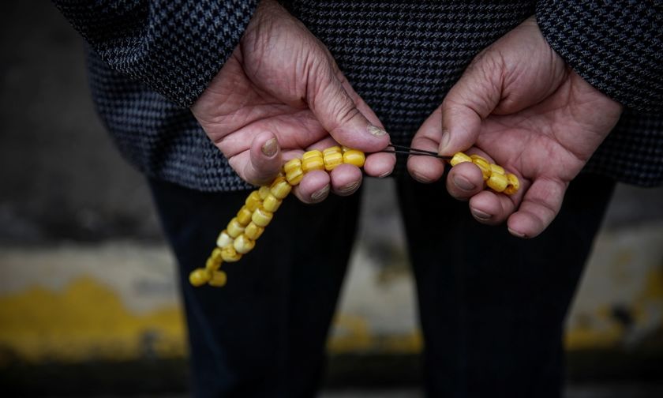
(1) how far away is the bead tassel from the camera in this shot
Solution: That's 22.8 in.
